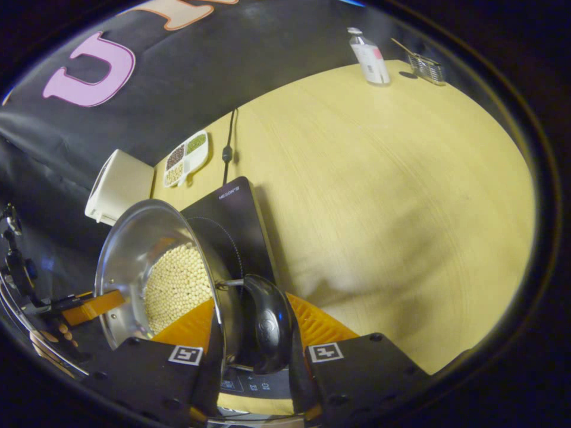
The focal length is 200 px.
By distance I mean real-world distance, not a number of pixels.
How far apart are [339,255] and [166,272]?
23.0cm

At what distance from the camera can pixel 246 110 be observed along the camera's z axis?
1.404 feet

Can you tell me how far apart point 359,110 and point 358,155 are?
0.13 meters

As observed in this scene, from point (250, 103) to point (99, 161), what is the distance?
0.55 m

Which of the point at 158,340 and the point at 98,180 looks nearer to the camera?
the point at 158,340

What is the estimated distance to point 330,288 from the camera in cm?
20.9

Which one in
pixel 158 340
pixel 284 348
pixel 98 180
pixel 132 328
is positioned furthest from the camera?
pixel 98 180

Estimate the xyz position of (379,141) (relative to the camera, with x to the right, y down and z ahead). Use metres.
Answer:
(0.155, -0.128, 0.256)

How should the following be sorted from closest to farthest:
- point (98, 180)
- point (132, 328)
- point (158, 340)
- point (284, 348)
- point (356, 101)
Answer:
point (158, 340), point (284, 348), point (132, 328), point (356, 101), point (98, 180)

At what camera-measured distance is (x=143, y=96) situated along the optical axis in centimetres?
28.7

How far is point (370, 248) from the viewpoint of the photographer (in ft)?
0.69

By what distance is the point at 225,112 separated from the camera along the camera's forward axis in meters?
0.45

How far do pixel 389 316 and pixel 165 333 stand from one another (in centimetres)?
22.1

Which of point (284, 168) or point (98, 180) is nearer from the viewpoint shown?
point (284, 168)

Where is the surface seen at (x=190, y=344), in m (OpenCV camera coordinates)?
(-0.043, 0.075, 0.064)

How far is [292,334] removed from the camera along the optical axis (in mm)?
87

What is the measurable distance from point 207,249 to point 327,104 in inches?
15.09

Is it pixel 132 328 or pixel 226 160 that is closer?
pixel 132 328

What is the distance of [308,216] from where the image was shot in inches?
10.19

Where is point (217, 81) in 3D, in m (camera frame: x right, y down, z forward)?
(-0.148, -0.386, 0.344)

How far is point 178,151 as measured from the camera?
1.472ft

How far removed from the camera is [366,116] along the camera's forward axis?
28.3 centimetres

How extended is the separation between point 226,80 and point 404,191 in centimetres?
47.7
